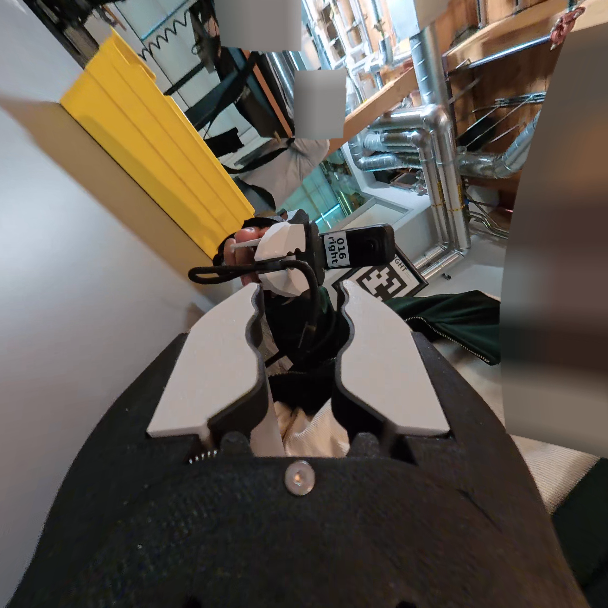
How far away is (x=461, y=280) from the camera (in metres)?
3.025

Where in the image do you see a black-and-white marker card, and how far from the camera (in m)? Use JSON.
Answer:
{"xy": [385, 283], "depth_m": 1.051}

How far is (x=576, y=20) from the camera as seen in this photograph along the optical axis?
1.439 m

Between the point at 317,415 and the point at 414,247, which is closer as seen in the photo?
the point at 317,415

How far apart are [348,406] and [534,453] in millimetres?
291

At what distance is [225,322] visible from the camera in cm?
9.7

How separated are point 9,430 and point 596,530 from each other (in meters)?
0.361

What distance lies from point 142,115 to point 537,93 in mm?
3457

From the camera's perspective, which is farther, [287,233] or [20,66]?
[20,66]

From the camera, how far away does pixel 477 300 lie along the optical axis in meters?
0.380

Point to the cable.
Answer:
(227, 275)

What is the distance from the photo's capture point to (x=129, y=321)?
0.587 feet

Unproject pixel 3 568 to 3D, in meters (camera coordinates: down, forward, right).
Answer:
(0.077, 0.074, -0.088)

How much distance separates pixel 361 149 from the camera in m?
3.886

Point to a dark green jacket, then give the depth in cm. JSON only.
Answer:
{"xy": [454, 326], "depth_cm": 35.8}

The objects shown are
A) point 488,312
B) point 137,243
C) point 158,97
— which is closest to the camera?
point 137,243

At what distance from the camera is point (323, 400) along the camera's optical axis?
0.368 metres

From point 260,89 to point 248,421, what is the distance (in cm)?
184.6

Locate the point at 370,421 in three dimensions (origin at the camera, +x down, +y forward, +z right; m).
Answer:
(0.030, 0.066, 0.017)

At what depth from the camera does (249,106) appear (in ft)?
6.338
